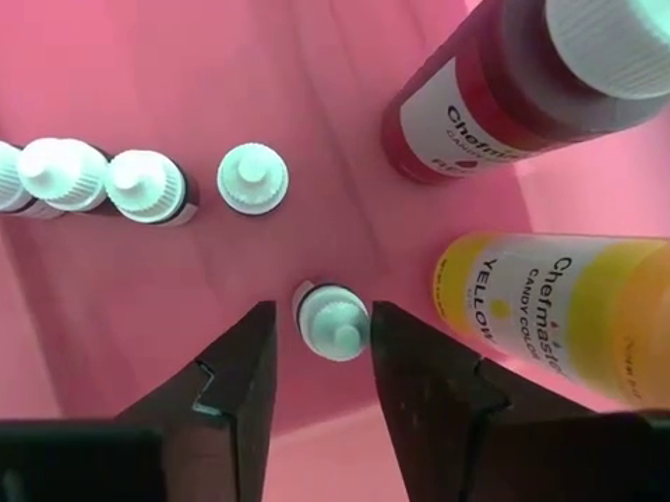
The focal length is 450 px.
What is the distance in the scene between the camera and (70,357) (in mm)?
137

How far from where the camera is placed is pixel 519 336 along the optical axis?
0.11 meters

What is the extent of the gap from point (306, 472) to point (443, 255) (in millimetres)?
84

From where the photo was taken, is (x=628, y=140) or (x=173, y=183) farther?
(x=628, y=140)

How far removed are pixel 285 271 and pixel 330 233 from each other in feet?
0.06

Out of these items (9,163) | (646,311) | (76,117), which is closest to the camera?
(646,311)

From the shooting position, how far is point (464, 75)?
9.0cm

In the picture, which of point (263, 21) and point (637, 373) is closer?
point (637, 373)

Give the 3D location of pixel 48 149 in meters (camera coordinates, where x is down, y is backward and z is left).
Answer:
(-0.023, -0.095, 0.064)

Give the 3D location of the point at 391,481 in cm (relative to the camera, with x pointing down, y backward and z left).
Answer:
(7.7, -15.4, -1.9)

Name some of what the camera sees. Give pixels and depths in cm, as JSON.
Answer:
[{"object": "small bottle", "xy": [332, 320], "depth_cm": 10.3}]

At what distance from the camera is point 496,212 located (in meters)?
0.16

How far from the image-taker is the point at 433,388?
0.07 m

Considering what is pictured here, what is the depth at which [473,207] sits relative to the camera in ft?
0.52

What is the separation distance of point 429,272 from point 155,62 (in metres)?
0.11

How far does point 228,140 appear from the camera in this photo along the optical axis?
144 millimetres

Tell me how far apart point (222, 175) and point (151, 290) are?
5.4 cm

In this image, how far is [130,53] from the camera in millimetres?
139
